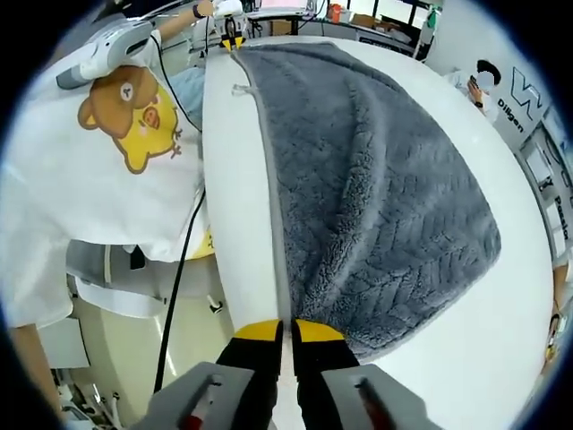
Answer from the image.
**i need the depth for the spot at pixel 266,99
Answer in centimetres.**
about 21.9 cm

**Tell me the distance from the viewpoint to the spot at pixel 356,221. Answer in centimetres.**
about 14.2 cm

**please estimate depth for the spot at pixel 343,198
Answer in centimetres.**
about 15.4 cm

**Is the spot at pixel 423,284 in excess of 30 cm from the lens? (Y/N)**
N

